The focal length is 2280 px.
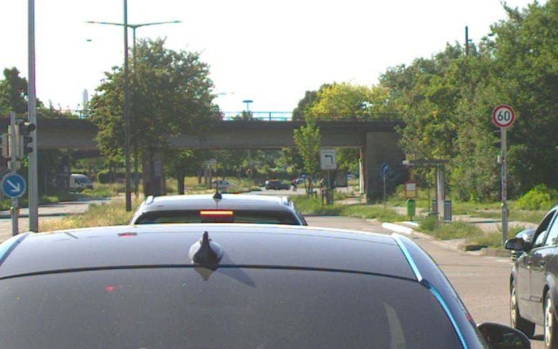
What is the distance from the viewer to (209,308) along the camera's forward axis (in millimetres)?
5101

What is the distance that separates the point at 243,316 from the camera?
5.16 metres

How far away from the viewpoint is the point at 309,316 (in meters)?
5.19

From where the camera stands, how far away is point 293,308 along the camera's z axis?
5158mm

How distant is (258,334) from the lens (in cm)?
472

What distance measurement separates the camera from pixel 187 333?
4.67 metres
